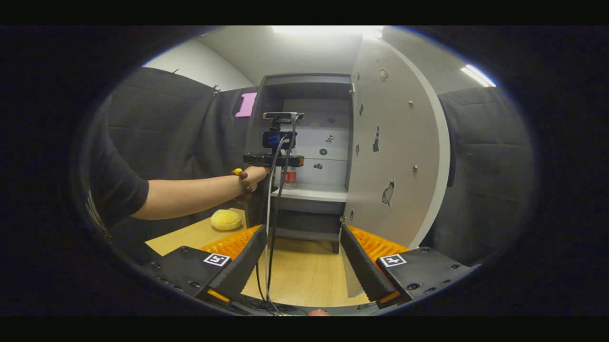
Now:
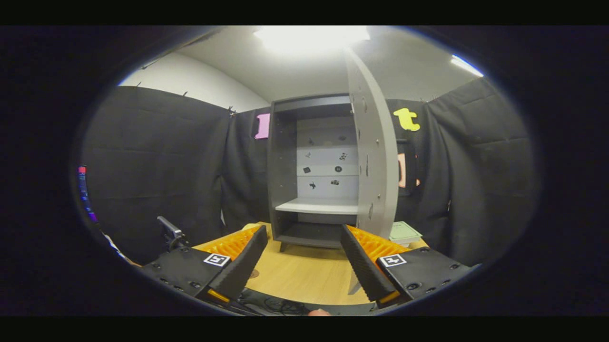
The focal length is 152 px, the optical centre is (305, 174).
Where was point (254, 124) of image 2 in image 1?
[237, 102]
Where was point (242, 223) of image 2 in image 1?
[212, 209]
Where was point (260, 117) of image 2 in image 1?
[244, 95]
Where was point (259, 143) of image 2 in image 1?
[238, 121]
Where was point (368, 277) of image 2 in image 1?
on the gripper
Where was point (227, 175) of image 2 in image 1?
[200, 155]
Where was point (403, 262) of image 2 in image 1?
on the gripper
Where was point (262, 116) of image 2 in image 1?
[247, 95]
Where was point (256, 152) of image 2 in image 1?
[234, 131]
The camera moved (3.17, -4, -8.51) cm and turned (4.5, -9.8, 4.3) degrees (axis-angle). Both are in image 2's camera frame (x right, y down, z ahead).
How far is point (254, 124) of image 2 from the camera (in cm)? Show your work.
Match in image 1: (237, 102)
Lens distortion: too large to triangulate
Estimated depth ≈ 113.8 cm
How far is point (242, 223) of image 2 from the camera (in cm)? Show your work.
Match in image 1: (212, 209)
Lens distortion: too large to triangulate
Estimated depth ≈ 99.3 cm
